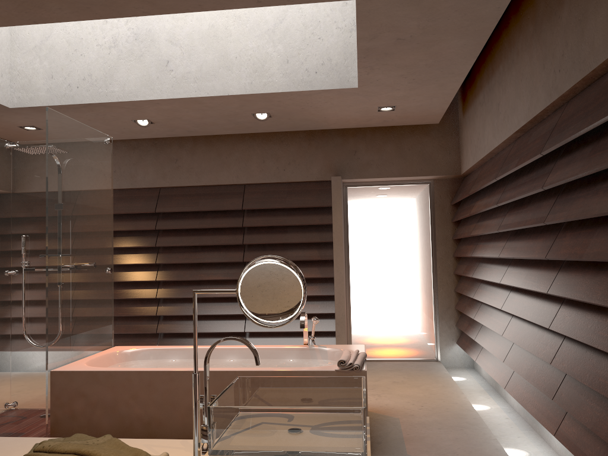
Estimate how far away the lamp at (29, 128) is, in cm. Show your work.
Opposite edges: (18, 127), (41, 129)
Actual span ≈ 22.4 cm
Span in the image = √((41 − 18)² + (129 − 127)²) = 23 px
Focal length ≈ 530 px
Distance = focal length × actual span ÷ span in the image = 530 × 22.4 ÷ 23 = 516.2 cm
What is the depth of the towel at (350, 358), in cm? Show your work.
Opposite edges: (338, 360), (365, 360)
Actual span ≈ 17.1 cm
Span in the image = 365 − 338 = 27 px
Distance = focal length × actual span ÷ span in the image = 530 × 17.1 ÷ 27 = 335.7 cm
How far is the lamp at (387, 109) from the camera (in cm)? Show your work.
Opposite edges: (377, 109), (395, 108)
Actual span ≈ 16.1 cm
Span in the image = √((395 − 377)² + (109 − 108)²) = 18 px
Distance = focal length × actual span ÷ span in the image = 530 × 16.1 ÷ 18 = 474.1 cm
